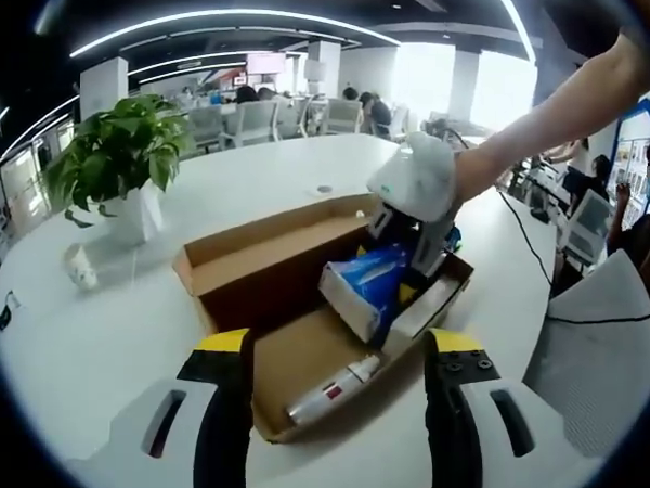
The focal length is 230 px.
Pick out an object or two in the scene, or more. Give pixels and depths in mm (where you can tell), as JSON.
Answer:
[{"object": "pack", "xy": [369, 287], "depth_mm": 234}, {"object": "white table", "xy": [95, 343]}, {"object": "shoe box", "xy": [301, 343], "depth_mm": 263}, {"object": "potted plant", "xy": [115, 157]}]

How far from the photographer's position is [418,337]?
218 millimetres

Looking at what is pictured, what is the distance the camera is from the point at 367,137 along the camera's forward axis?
120.0cm

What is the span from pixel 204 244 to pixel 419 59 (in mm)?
5910

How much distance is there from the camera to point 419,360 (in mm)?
245

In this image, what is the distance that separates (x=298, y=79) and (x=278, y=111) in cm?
374.8

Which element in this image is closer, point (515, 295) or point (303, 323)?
point (303, 323)

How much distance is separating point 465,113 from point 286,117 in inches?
151.92

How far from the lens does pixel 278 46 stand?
14.640 ft

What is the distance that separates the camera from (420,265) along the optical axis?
9.23 inches

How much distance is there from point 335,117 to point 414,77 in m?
3.08

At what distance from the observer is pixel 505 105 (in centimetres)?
286.0

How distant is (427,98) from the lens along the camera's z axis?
4001 mm

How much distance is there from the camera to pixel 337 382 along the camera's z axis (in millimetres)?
201

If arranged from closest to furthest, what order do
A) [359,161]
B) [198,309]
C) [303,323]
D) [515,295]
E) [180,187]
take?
[198,309] < [303,323] < [515,295] < [180,187] < [359,161]

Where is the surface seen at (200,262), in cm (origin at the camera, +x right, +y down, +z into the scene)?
(-20.1, 3.2, 33.3)

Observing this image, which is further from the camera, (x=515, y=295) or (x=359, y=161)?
(x=359, y=161)

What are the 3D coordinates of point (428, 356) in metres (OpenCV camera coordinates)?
(0.052, 0.057, 0.098)
